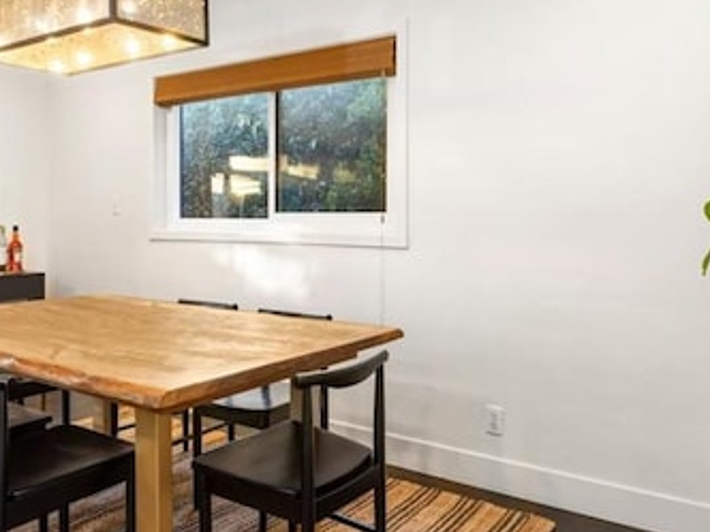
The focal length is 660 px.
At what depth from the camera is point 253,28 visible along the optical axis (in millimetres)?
3680

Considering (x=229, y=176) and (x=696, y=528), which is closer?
(x=696, y=528)

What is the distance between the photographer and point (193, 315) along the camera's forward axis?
2.89 meters

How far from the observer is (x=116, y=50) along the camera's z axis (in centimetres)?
266

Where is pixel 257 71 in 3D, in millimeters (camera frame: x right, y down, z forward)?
(-530, -1083, 3629)

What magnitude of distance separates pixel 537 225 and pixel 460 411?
93 cm

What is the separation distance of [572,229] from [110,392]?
5.95 ft

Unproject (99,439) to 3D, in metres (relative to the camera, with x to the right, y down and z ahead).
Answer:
(-0.81, 0.54, 2.21)

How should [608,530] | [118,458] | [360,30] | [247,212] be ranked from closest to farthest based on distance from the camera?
[118,458]
[608,530]
[360,30]
[247,212]

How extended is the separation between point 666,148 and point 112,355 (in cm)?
206

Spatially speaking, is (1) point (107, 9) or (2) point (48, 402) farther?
(2) point (48, 402)

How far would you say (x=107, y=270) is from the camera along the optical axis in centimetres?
463

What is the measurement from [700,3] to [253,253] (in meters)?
2.55

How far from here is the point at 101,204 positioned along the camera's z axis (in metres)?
4.63

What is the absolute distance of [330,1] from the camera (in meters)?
3.32

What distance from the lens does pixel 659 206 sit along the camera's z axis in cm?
242

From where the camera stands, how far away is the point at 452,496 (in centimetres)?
287

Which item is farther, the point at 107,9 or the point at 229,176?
the point at 229,176

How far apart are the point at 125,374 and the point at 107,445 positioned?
0.47 metres

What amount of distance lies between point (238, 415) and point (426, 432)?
3.08 ft

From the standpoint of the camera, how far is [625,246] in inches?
98.7

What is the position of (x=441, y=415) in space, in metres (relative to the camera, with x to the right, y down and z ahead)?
(0.41, 0.69, 3.09)

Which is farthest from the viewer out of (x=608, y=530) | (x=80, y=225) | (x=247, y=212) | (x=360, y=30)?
(x=80, y=225)
